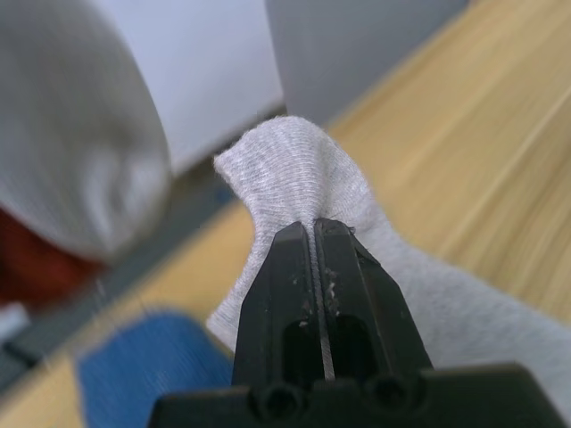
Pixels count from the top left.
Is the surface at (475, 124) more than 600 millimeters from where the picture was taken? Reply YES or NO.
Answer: NO.
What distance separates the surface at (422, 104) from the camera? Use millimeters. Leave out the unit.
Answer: 284
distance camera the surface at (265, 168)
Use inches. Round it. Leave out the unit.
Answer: 4
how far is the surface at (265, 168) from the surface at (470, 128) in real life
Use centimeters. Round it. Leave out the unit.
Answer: 21
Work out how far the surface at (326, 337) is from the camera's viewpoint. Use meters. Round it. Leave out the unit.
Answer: 0.07
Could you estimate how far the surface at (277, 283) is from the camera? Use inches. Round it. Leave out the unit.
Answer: 3
